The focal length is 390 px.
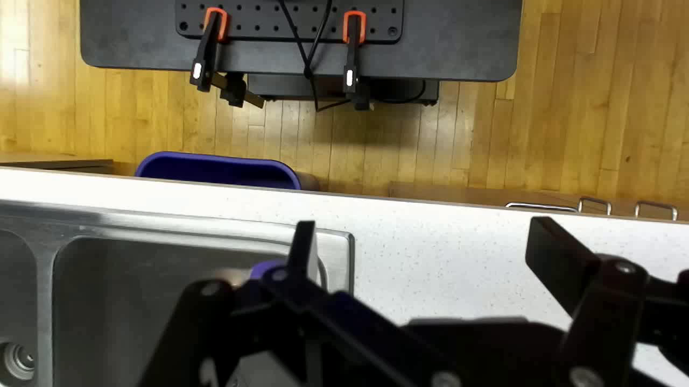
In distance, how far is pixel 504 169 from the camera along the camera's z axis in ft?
4.252

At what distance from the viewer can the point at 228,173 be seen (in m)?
0.893

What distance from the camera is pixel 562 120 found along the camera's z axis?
4.152 ft

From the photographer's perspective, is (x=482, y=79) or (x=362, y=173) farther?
(x=362, y=173)

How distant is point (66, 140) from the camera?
143.3cm

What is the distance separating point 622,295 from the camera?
9.3 cm

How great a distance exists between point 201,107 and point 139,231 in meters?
0.961

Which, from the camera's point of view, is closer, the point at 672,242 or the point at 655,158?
the point at 672,242

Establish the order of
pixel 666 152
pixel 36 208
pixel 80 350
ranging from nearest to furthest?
1. pixel 36 208
2. pixel 80 350
3. pixel 666 152

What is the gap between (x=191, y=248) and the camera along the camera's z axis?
0.541m

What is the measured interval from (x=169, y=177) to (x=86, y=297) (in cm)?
38.1

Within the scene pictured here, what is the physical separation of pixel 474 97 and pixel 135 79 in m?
1.169

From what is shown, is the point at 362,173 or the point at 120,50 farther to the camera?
the point at 362,173

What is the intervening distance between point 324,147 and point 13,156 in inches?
38.41

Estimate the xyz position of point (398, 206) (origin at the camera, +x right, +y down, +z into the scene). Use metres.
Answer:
(0.060, 0.021, 0.473)

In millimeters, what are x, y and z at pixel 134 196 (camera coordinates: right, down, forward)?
(-274, 10, 504)

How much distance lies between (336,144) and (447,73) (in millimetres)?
849

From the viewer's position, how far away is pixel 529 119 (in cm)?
127.5

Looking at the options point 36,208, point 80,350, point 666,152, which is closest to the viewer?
point 36,208

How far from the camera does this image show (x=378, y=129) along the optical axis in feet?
4.338

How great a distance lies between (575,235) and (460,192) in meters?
0.815

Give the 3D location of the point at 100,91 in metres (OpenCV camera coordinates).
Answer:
(-0.884, -0.351, 1.403)

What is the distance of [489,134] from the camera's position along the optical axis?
50.81 inches
